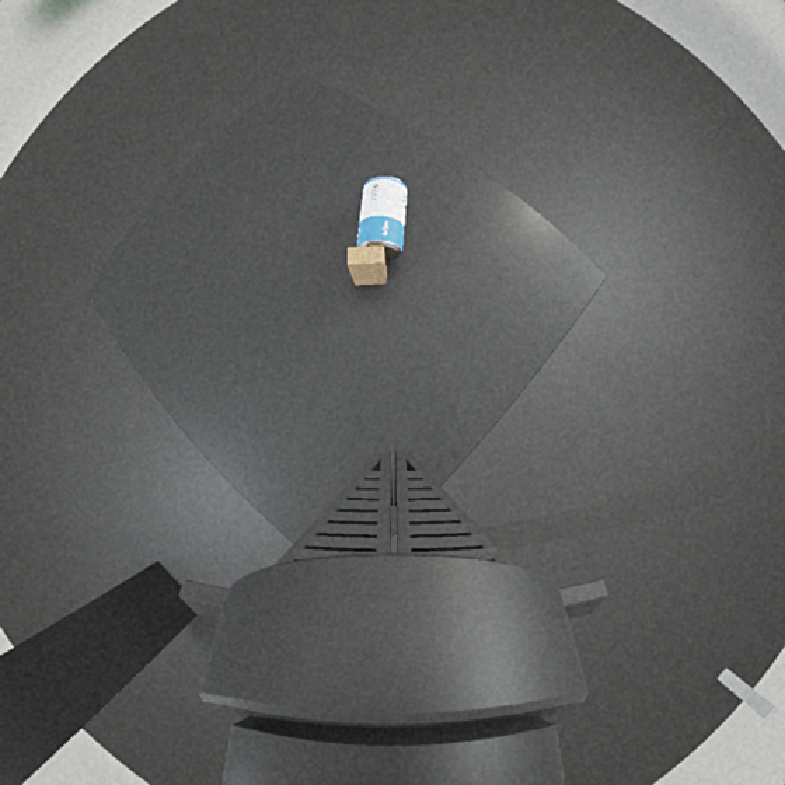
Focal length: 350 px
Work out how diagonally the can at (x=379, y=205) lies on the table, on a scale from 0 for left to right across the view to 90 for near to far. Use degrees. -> 86
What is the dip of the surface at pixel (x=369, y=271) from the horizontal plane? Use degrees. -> 90
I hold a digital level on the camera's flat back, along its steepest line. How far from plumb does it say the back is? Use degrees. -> 87
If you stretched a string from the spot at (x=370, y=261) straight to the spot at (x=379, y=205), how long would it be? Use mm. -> 99
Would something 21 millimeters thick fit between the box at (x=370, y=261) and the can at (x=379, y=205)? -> no
